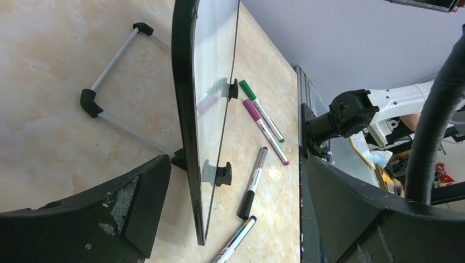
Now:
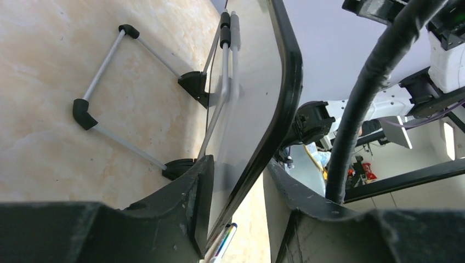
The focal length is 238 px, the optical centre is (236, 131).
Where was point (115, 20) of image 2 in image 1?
[130, 19]
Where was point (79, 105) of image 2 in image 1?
[86, 95]
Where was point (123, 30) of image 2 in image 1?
[136, 28]
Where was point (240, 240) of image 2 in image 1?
[260, 234]
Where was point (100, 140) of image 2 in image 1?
[107, 127]
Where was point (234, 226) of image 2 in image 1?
[253, 219]
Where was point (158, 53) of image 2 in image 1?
hidden
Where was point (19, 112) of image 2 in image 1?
[30, 100]
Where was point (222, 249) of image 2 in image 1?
[236, 241]
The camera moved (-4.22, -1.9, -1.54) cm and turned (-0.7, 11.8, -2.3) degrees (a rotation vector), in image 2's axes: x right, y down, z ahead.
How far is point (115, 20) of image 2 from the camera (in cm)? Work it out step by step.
Same point in image 1: (130, 19)
Lens distortion: small
Without the rotation = (130, 19) rotated by (0.7, -11.8, 2.3) degrees = (69, -5)
Shift in x = 69 - 115 = -46 px
Pixels from centre = 69 - 236 = -167 px
Depth = (focal length * move right - pixels from centre * move ahead) / shift = (238 * (-4.22) - (-167) * (-1.54)) / (-46) = (-1004.36 - 257.18) / (-46) = -1261.54 / (-46) = 27.4 cm
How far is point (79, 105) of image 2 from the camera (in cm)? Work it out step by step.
Same point in image 1: (86, 95)
Lens distortion: small
Without the rotation = (86, 95) rotated by (0.7, -11.8, 2.3) degrees = (8, 77)
Shift in x = 8 - 79 = -71 px
Pixels from centre = 8 - 236 = -228 px
Depth = (focal length * move right - pixels from centre * move ahead) / shift = (238 * (-4.22) - (-228) * (-1.54)) / (-71) = (-1004.36 - 351.12) / (-71) = -1355.48 / (-71) = 19.1 cm
